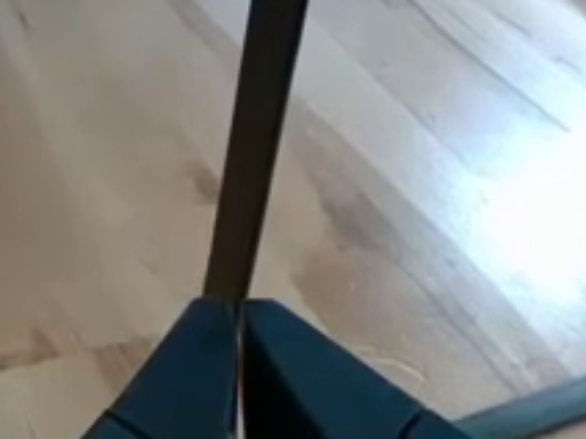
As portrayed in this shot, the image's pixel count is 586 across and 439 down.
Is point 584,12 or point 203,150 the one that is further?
point 584,12

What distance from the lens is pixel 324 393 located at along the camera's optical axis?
0.080 metres

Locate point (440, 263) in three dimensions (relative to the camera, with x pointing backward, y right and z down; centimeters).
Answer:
(-28.1, 4.4, 1.3)

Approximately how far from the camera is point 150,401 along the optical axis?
76 mm

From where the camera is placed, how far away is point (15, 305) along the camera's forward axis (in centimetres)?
22.9

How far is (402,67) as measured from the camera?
37.2 cm

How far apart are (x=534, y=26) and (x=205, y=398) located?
382 mm

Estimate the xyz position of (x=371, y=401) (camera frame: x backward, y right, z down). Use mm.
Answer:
(-79, 6, 16)

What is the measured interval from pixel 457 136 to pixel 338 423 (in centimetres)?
27.4

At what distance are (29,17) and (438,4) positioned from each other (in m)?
0.191

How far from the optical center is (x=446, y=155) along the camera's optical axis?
32.7 centimetres

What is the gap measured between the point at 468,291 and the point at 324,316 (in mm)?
48

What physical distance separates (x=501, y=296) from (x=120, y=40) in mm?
173

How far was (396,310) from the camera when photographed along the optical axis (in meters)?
0.261

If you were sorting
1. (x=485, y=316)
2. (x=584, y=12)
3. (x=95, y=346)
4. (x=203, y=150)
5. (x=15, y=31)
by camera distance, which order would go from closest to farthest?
(x=95, y=346)
(x=485, y=316)
(x=203, y=150)
(x=15, y=31)
(x=584, y=12)

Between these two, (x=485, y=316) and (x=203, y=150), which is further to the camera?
(x=203, y=150)

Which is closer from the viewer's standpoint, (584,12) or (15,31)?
(15,31)

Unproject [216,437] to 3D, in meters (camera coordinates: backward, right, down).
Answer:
(-0.071, -0.006, 0.017)

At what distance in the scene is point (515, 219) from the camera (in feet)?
1.004

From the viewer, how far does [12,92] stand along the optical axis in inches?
11.86

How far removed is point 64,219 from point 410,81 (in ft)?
0.541

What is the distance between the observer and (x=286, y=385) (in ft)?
0.274

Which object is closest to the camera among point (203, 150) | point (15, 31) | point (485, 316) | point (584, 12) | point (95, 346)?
point (95, 346)
